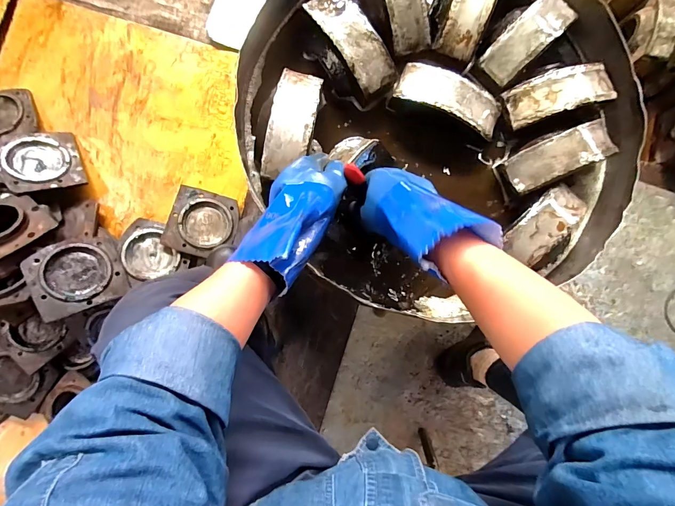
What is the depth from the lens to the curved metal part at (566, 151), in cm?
51.3
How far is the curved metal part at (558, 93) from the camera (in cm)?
51.6
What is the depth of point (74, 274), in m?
0.727
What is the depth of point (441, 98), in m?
0.495
